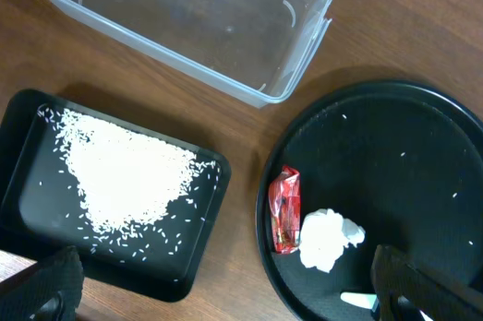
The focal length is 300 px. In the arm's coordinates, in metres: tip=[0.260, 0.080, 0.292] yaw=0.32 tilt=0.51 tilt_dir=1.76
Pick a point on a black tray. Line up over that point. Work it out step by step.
Black tray: pixel (17, 222)
Spot straight below the gripper: (211, 193)
Error right in the picture: about -0.242 m
Error up in the picture: about -0.039 m
Picture right, in the arm's axes = (cos(yaw), sin(yaw)) = (cos(0.32), sin(0.32)) = (0.949, 0.315)
Picture up, in the arm's axes = (-sin(yaw), cos(yaw)) = (-0.315, 0.949)
Move = error right * picture right + error up * picture up = -0.242 * (0.949, 0.315) + (-0.039) * (-0.315, 0.949) = (-0.217, -0.113) m
New position = tip + move = (0.260, 0.080) + (-0.217, -0.113) = (0.043, -0.033) m
Length of the move = sqrt((-0.217)^2 + (-0.113)^2) = 0.245 m
Already lined up (within 0.02 m)? 0.245 >= 0.02, so no
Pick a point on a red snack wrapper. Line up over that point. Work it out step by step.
Red snack wrapper: pixel (283, 192)
Spot straight below the gripper: (211, 193)
Error right in the picture: about 0.091 m
Error up in the picture: about 0.004 m
Picture right, in the arm's axes = (cos(yaw), sin(yaw)) = (cos(0.32), sin(0.32)) = (0.949, 0.315)
Picture up, in the arm's axes = (-sin(yaw), cos(yaw)) = (-0.315, 0.949)
Move = error right * picture right + error up * picture up = 0.091 * (0.949, 0.315) + 0.004 * (-0.315, 0.949) = (0.085, 0.032) m
New position = tip + move = (0.260, 0.080) + (0.085, 0.032) = (0.345, 0.112) m
Length of the move = sqrt(0.085^2 + 0.032^2) = 0.091 m
Already lined up (within 0.02 m)? 0.091 >= 0.02, so no
